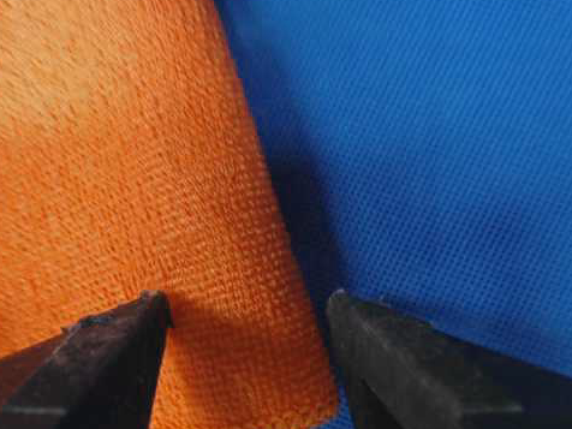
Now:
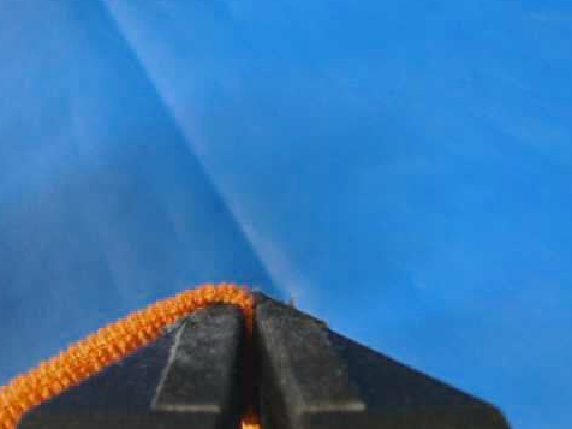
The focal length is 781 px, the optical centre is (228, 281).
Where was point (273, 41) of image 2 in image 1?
out of view
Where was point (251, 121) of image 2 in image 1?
out of view
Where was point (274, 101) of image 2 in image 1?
out of view
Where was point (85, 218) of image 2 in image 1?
out of view
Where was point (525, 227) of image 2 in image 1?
out of view
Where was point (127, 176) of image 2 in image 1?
out of view
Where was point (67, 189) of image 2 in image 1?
out of view
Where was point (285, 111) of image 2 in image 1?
out of view
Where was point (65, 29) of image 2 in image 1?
out of view
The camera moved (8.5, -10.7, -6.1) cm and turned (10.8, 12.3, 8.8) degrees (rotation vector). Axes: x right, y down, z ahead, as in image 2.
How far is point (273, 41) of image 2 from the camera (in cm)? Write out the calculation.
In image 1: out of view, so can't triangulate
Depth ≈ 29.1 cm
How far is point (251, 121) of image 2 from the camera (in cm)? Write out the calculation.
In image 1: out of view, so can't triangulate
Depth ≈ 28.4 cm
